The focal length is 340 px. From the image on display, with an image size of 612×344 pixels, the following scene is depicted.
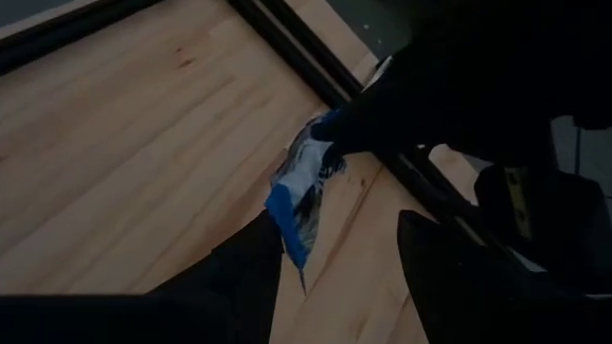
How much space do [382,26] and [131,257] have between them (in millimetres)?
2273

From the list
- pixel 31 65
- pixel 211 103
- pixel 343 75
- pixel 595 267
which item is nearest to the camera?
pixel 595 267

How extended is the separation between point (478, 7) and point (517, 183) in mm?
81

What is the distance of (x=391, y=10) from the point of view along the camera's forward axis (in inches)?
92.86

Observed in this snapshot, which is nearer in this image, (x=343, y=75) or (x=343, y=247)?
(x=343, y=247)

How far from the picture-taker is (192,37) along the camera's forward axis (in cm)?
45.2

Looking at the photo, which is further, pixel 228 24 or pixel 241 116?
pixel 228 24

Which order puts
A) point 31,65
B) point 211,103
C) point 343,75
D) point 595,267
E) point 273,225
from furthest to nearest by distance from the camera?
point 343,75
point 211,103
point 31,65
point 595,267
point 273,225

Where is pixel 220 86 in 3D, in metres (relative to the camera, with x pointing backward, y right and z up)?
(-0.450, -0.112, 0.113)

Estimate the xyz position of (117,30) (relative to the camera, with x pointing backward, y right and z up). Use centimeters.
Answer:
(-40.1, -22.2, 16.7)

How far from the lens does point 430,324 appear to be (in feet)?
0.279

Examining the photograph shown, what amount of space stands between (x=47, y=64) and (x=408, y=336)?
1.789 feet

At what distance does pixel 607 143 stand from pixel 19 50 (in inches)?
181.16

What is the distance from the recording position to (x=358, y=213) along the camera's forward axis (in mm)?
501

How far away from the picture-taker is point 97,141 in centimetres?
35.2

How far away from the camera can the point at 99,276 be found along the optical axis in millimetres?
314

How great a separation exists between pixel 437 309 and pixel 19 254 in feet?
1.137

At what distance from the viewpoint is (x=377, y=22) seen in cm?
222.2

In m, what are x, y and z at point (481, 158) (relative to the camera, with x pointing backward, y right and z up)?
(-0.146, 0.076, 0.006)

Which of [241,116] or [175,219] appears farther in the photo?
[241,116]

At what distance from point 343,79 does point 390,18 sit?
6.696ft

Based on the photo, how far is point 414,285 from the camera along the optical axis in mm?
93

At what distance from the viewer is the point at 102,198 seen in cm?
33.7
